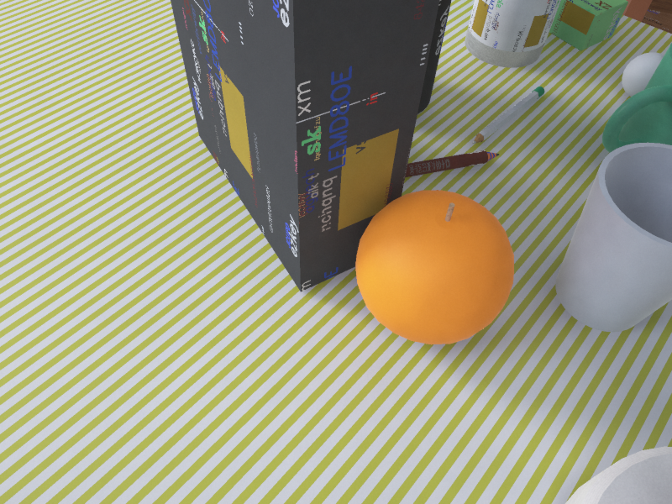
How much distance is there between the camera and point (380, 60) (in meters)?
0.21

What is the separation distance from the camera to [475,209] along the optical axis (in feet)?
0.85

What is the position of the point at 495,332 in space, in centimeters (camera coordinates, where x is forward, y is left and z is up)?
(29.9, -9.0, -4.5)

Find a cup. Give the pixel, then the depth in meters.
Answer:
(614,249), 0.251 meters

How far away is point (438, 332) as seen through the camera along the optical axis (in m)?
0.25

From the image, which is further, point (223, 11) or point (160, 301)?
point (160, 301)

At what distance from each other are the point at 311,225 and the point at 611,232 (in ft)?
0.47

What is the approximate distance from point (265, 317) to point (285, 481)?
89 mm

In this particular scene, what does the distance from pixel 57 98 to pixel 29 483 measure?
291 mm

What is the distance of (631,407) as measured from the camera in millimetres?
275

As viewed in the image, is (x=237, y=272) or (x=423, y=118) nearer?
(x=237, y=272)

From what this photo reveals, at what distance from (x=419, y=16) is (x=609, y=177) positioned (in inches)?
5.54

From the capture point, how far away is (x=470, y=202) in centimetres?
26.4

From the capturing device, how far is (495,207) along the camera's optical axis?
14.11 inches

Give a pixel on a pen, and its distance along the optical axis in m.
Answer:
(448, 163), 0.372 m

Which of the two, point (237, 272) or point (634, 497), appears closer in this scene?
point (634, 497)

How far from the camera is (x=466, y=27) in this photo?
0.50 meters

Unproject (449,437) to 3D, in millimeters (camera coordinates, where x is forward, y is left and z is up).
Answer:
(262, -56, -91)

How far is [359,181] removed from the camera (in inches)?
10.35
